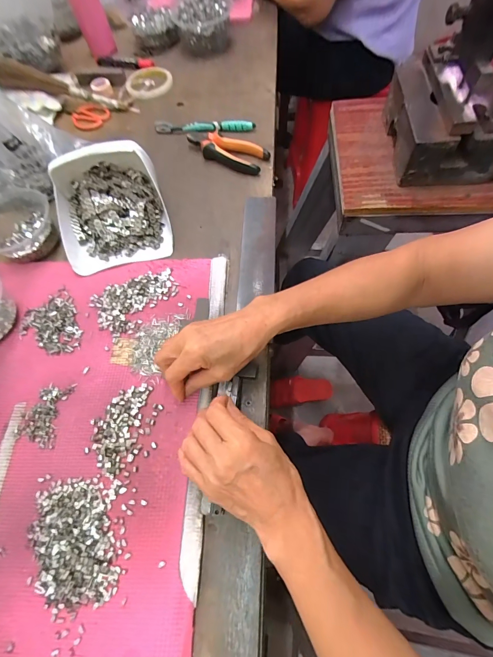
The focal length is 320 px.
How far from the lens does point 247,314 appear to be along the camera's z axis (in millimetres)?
333

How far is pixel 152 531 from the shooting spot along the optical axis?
0.314 metres

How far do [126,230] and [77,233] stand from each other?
0.258ft

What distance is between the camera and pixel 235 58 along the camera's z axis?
0.687m

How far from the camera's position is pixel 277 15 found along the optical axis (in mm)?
773

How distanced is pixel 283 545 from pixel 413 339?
1.247 feet

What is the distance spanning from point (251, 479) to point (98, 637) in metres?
0.202

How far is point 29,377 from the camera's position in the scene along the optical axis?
1.298 ft

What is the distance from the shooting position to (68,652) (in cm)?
27.7

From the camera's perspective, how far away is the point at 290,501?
0.267 meters

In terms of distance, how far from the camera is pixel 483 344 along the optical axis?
29.1 cm

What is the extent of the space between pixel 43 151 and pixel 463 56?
0.647 meters

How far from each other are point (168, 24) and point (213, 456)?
88.2 cm

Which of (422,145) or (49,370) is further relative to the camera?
(422,145)

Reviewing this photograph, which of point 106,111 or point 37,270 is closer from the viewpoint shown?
point 37,270

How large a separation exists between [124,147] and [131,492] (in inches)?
17.60

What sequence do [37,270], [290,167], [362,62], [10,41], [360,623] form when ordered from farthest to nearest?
[290,167] > [362,62] > [10,41] > [37,270] > [360,623]

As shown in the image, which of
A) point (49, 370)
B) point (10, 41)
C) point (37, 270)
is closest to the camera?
point (49, 370)

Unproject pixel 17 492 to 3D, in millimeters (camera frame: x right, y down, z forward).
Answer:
(-245, 176, 340)

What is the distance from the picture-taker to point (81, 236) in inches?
18.72

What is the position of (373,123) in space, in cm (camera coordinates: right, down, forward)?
(24.8, -40.1, 62.0)

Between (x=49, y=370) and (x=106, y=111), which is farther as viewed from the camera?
(x=106, y=111)

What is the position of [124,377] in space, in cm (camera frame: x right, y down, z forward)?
(-14.9, 6.0, 38.5)
